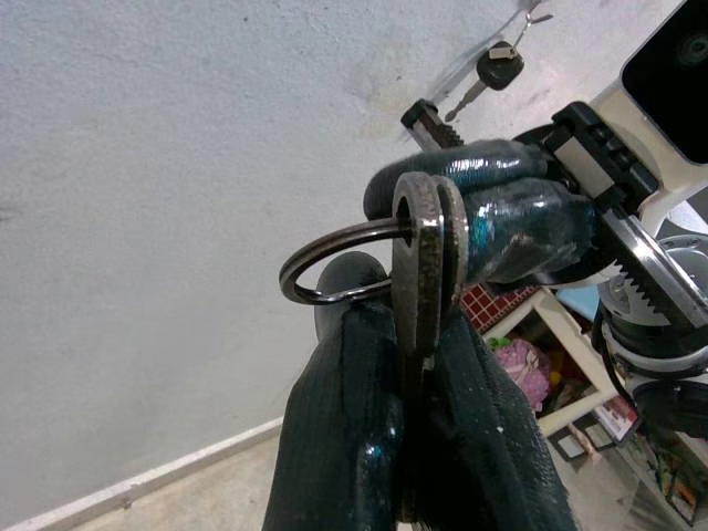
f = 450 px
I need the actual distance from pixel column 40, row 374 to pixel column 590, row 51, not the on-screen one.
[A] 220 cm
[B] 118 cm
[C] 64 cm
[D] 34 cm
[C] 64 cm
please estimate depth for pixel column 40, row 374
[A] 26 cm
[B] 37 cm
[B] 37 cm
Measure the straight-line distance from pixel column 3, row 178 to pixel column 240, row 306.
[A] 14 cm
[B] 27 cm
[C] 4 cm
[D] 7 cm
[B] 27 cm
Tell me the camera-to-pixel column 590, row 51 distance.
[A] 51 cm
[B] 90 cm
[A] 51 cm
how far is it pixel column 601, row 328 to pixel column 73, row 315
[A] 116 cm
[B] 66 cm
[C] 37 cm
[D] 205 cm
[C] 37 cm
